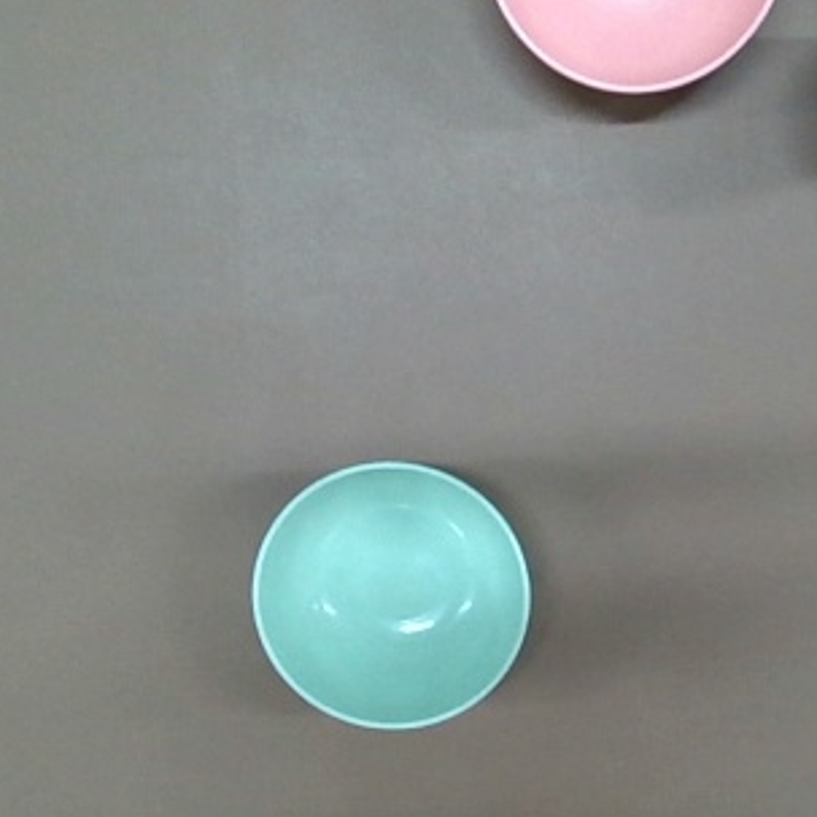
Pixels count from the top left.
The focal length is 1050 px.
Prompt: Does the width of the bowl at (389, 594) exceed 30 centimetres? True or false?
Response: false

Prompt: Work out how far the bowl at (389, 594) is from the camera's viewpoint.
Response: 55.2 centimetres

